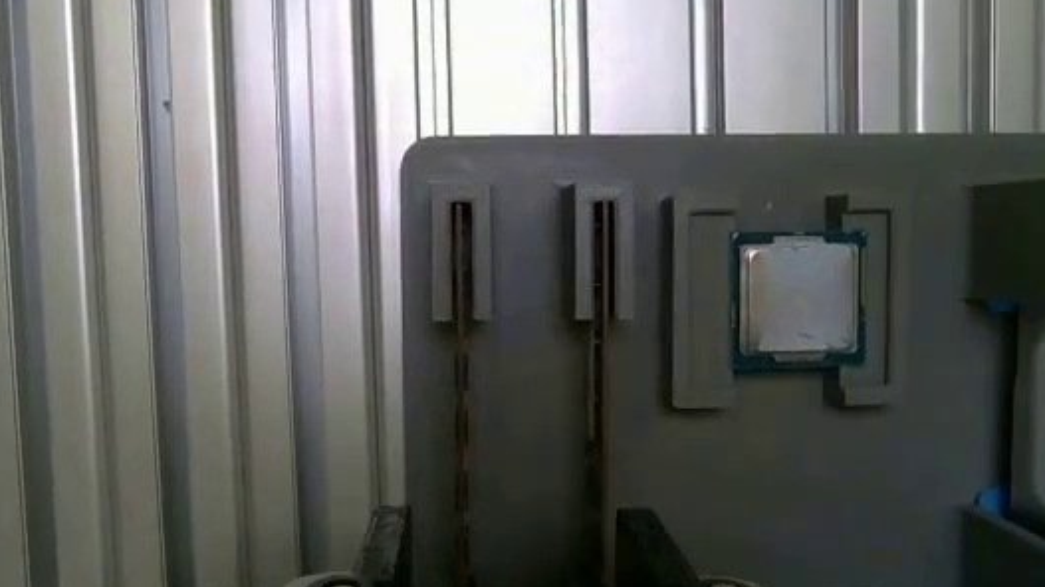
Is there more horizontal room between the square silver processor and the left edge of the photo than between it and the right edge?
yes

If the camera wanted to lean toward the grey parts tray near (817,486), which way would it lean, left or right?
right

